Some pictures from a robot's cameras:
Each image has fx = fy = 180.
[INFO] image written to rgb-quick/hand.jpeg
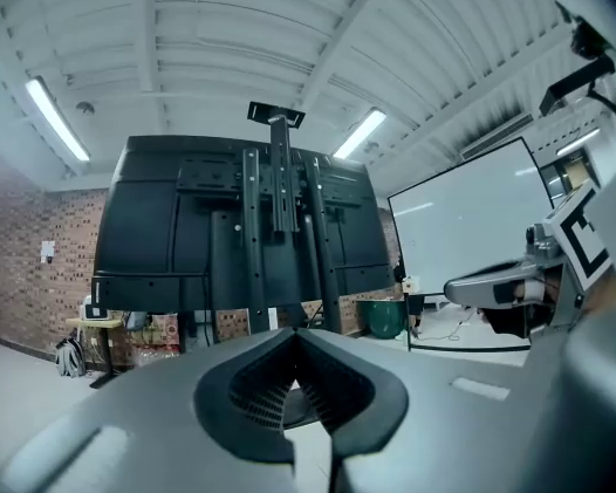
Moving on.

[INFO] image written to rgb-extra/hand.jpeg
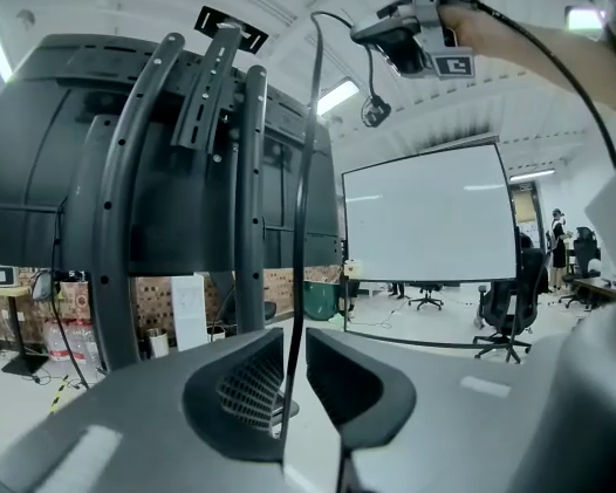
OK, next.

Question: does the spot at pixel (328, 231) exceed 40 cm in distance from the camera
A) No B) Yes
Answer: B)

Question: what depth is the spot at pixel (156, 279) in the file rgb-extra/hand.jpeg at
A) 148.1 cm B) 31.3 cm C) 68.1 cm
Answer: A)

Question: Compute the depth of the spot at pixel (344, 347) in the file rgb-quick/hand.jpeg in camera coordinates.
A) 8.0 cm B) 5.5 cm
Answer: A)

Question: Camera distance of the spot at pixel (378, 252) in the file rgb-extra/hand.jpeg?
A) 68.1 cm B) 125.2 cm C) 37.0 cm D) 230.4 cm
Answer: B)

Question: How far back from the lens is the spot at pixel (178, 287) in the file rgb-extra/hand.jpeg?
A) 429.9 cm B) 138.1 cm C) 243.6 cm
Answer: B)

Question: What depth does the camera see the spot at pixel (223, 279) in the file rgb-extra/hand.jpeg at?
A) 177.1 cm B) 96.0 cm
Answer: A)

